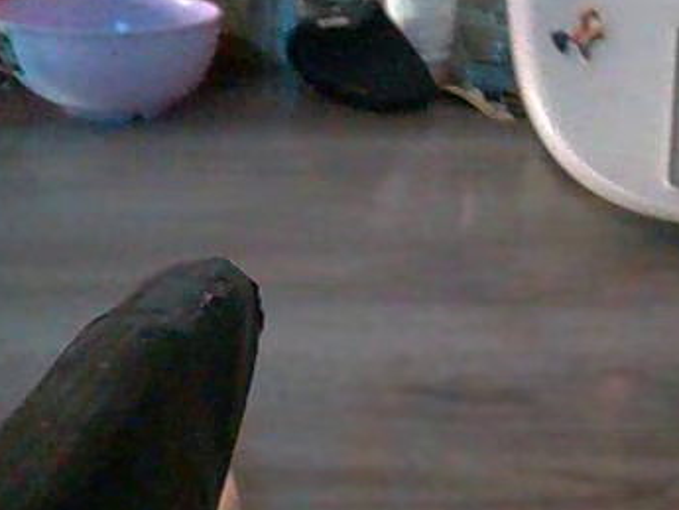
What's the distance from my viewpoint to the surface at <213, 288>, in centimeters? Roughly 9.0 cm
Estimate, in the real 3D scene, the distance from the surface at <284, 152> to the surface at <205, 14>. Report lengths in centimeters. Roughly 14.0 cm
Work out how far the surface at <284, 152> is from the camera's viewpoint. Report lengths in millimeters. Roughly 485 mm
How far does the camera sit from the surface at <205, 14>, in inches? Roughly 22.1 in
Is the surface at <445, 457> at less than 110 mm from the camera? No
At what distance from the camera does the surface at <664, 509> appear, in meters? Roughly 0.222 m
